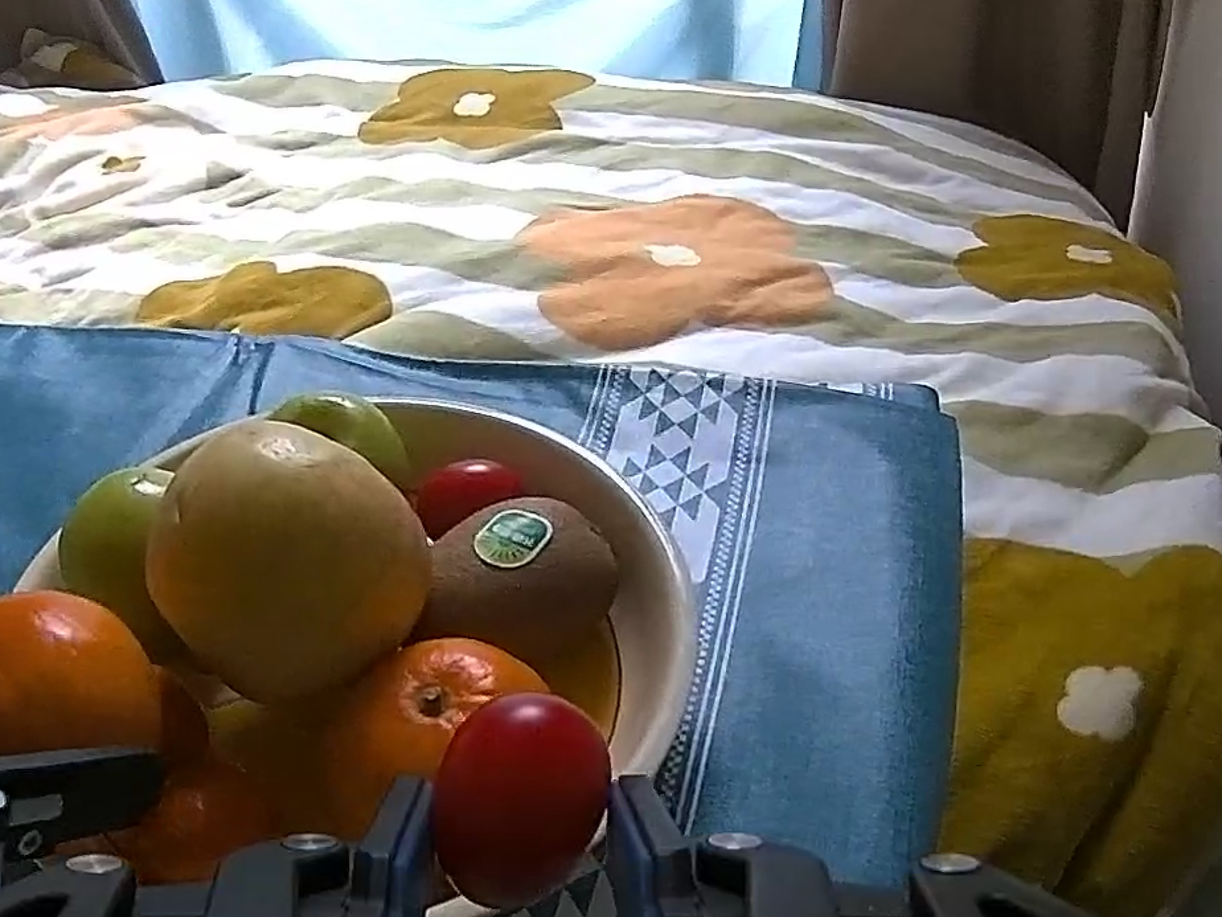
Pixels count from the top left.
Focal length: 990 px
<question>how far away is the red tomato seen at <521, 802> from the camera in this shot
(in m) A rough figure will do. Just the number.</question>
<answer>0.13</answer>
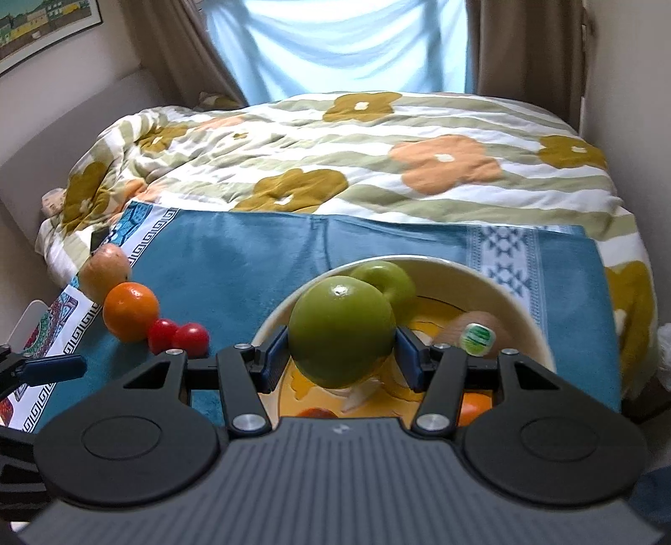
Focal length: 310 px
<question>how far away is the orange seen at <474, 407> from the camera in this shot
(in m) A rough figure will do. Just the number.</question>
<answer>0.13</answer>
